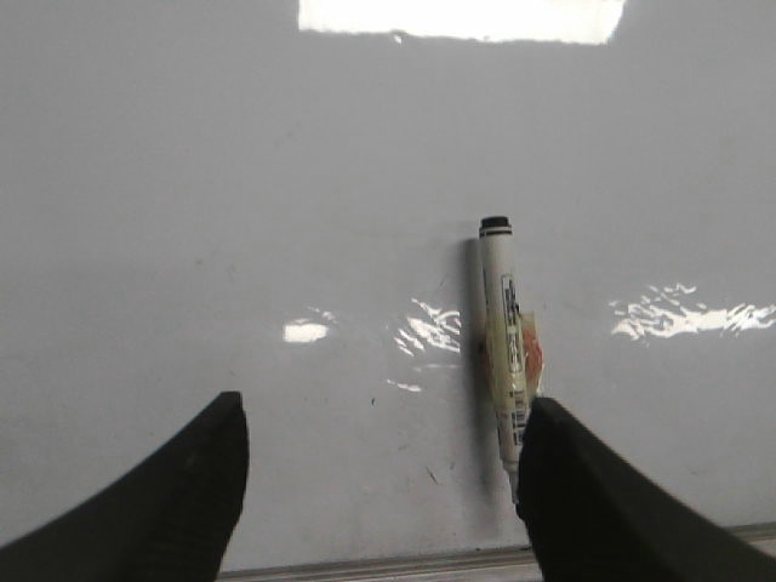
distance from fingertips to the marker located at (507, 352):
0.162 meters.
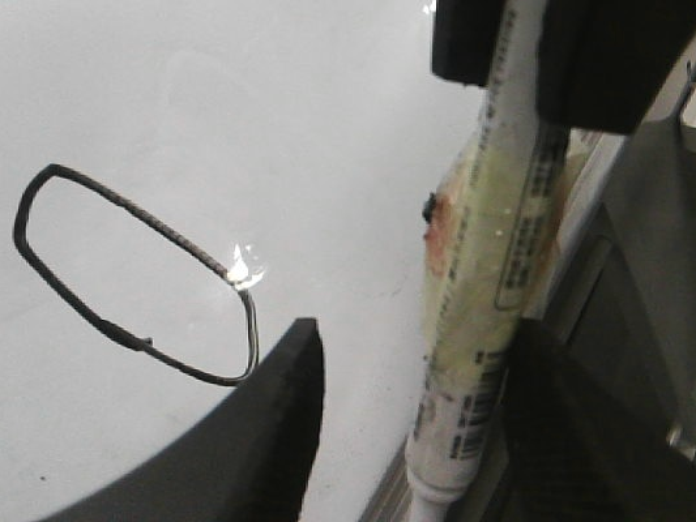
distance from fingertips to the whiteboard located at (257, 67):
0.141 meters.
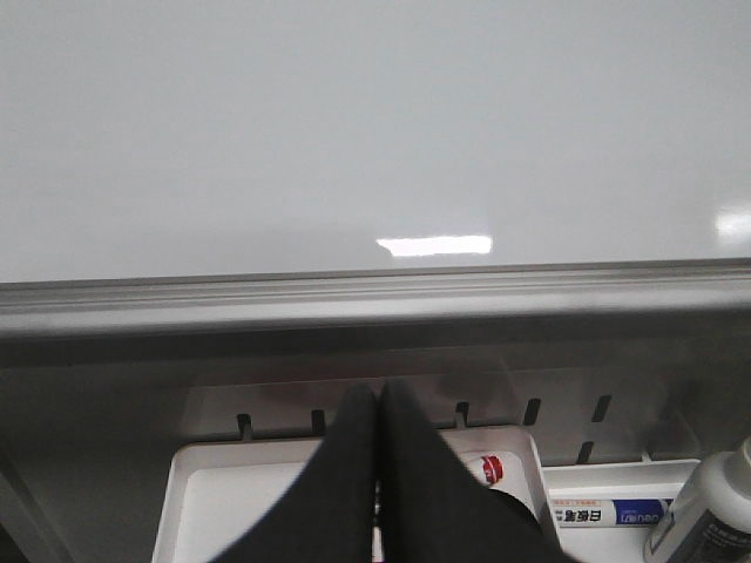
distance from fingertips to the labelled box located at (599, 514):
0.283 meters.
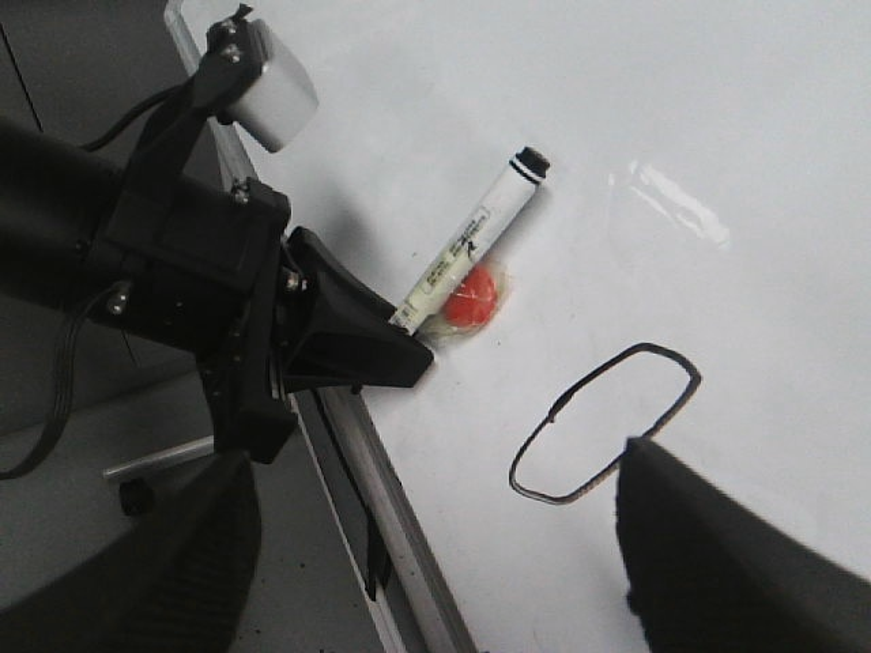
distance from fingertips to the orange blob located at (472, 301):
0.169 meters.
